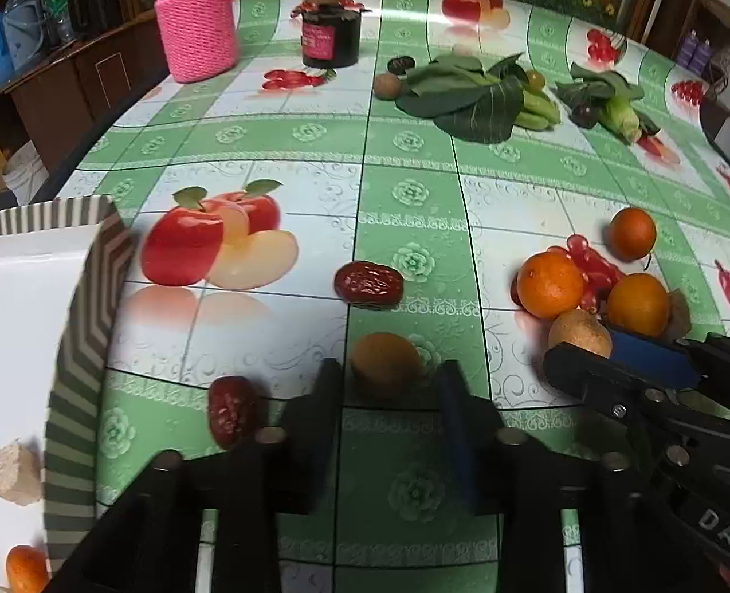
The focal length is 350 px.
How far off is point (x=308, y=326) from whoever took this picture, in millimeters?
about 146 mm

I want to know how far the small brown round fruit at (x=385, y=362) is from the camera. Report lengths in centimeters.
about 12.3 cm

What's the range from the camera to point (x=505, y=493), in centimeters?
about 6.6 cm

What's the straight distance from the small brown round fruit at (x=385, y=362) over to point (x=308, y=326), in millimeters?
about 40 mm

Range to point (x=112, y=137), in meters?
about 0.226 m

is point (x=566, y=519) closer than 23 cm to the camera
yes

